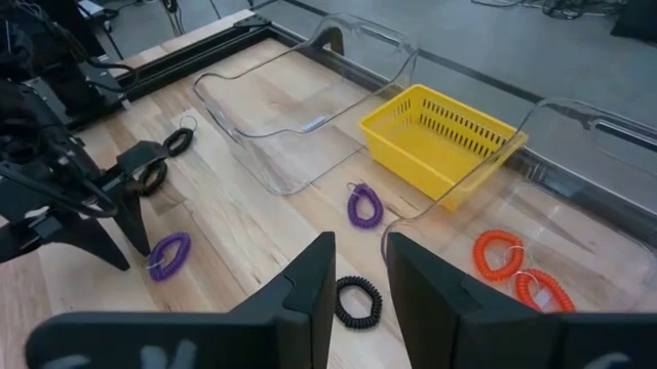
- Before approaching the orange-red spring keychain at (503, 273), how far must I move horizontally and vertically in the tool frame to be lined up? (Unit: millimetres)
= 150 to the right, then 128 down
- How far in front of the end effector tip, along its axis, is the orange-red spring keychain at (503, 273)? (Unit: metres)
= 0.165
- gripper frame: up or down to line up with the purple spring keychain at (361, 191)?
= down
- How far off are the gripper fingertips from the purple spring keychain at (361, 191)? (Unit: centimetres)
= 28.8
